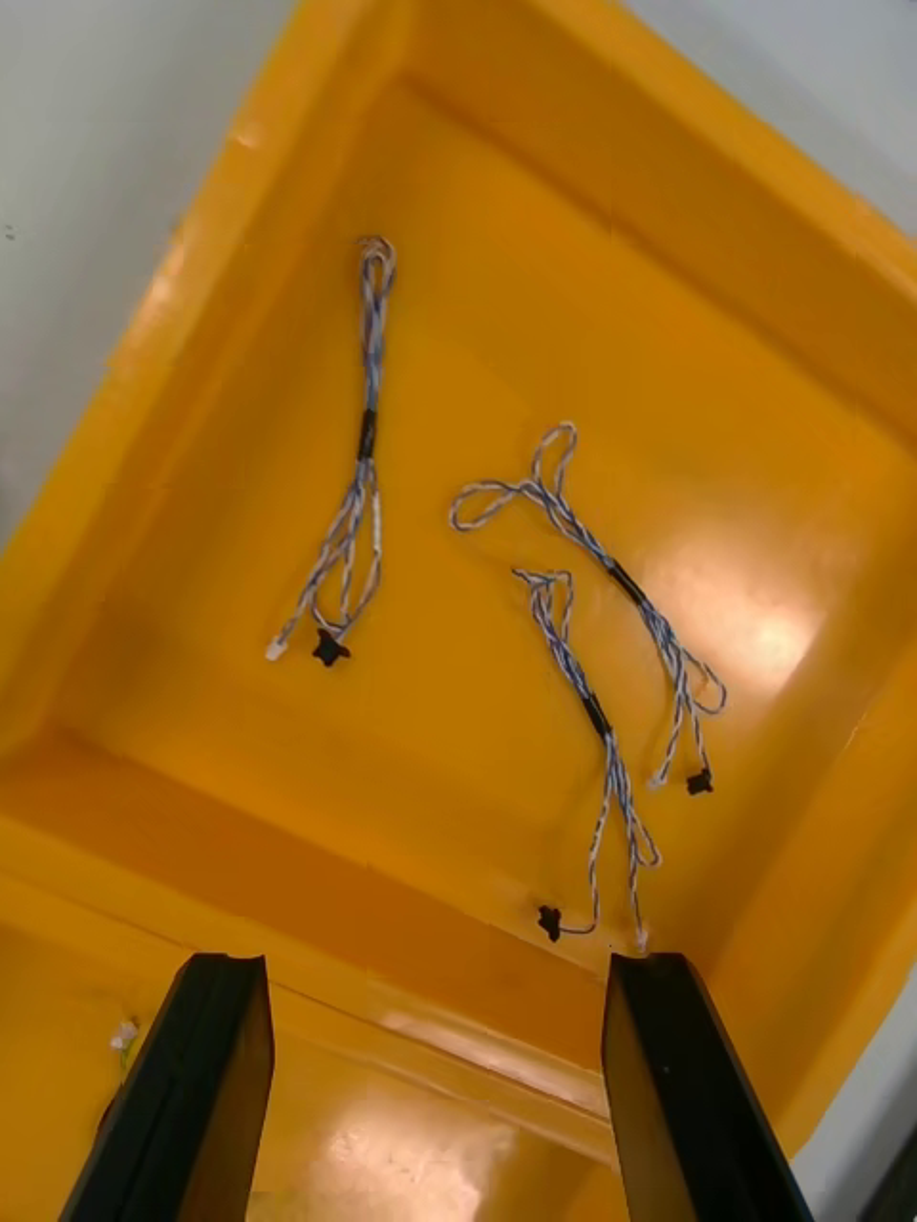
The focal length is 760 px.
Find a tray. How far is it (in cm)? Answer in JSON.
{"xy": [740, 375], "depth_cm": 30.0}
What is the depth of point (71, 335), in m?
0.263
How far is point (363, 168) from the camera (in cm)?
26.5
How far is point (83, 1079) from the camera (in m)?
0.299
